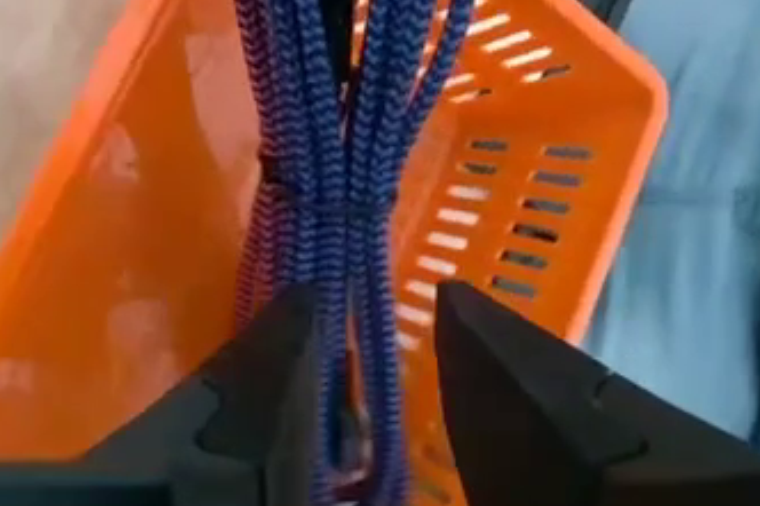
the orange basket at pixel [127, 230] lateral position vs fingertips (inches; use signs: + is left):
+2
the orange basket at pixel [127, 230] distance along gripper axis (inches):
3
